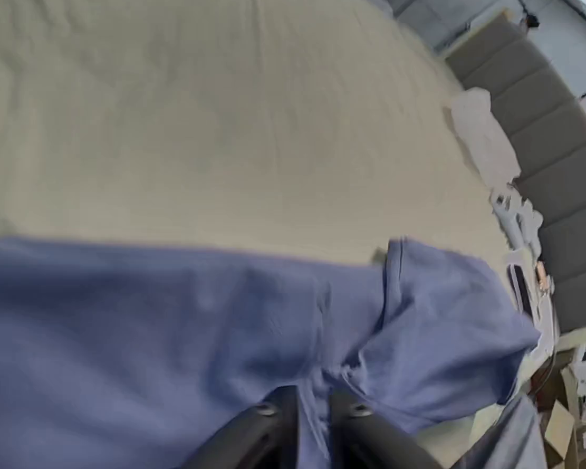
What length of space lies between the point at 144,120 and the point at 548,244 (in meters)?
0.967

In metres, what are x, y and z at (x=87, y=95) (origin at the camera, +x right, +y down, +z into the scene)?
(-0.139, -0.096, 0.160)

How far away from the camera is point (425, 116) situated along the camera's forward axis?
1.619ft

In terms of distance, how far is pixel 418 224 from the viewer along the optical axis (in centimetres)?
31.1

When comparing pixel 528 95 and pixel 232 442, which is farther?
pixel 528 95

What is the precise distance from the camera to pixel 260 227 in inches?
7.71

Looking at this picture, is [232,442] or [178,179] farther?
[178,179]

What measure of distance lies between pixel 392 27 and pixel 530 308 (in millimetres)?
872

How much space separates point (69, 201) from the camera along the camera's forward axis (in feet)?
0.438

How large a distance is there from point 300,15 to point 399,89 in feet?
0.701

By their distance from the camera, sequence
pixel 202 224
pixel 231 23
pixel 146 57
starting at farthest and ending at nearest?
pixel 231 23, pixel 146 57, pixel 202 224

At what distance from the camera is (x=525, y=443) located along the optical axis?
0.792ft

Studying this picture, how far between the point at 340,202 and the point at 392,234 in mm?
66

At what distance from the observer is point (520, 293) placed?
42.4cm

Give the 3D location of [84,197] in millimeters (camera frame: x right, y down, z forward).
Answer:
(-115, -22, 139)

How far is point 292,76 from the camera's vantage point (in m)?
0.294

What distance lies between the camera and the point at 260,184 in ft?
0.688

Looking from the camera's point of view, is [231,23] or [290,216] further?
[231,23]

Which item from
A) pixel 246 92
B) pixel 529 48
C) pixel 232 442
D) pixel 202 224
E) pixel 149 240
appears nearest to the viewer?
pixel 232 442

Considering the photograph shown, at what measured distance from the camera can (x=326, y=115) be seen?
0.295m

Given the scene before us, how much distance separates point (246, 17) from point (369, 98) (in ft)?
0.642

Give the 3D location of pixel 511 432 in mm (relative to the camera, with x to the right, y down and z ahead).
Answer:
(284, 256, 260)

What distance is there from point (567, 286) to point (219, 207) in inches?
36.04
